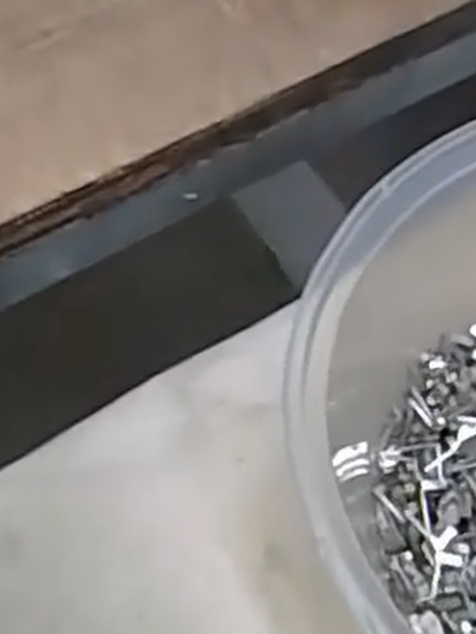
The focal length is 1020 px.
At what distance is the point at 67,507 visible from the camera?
0.817 feet

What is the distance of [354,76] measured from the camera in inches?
11.11

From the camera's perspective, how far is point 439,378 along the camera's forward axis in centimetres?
23.3

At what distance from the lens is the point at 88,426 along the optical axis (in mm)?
263

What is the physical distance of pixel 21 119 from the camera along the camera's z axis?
27.0 cm

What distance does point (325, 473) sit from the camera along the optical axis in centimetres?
17.6

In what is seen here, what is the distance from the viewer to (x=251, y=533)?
0.239m

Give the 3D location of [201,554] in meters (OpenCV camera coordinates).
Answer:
(-0.008, 0.056, 0.238)

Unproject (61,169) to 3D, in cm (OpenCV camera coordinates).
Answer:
(-4.5, -3.7, 25.9)

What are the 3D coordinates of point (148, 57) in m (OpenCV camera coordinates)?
(-0.024, -0.070, 0.277)

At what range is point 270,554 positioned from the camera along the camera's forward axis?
237 mm

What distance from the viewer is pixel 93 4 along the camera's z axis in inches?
11.25
